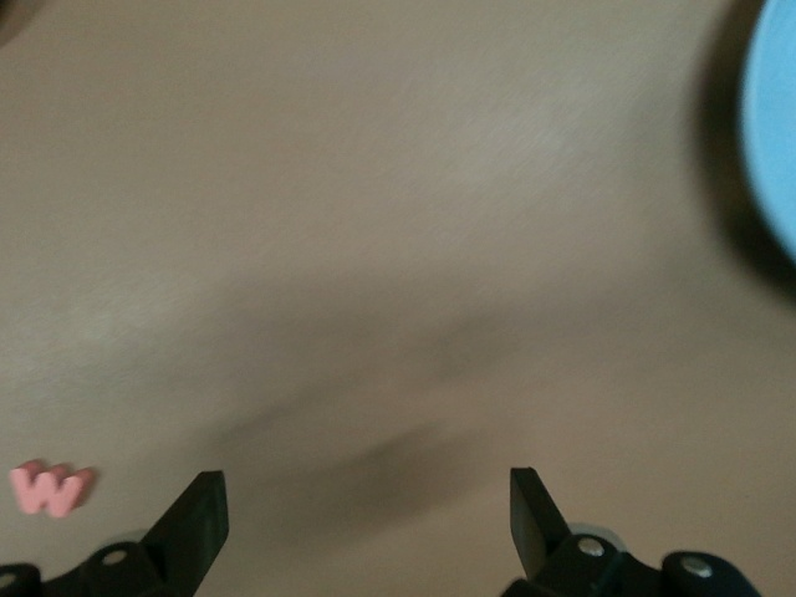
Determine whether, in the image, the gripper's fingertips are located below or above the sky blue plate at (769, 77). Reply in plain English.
The gripper's fingertips appear below the sky blue plate at (769, 77) in the image.
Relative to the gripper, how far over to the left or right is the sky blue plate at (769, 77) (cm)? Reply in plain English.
Around 16.8 cm right.
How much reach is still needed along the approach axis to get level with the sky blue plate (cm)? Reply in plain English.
5.5 cm more.
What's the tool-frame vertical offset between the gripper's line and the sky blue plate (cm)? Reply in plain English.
Shift 14.9 cm up to line up.
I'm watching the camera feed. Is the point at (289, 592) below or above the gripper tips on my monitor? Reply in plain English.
In the camera image, the point at (289, 592) is below the gripper tips.
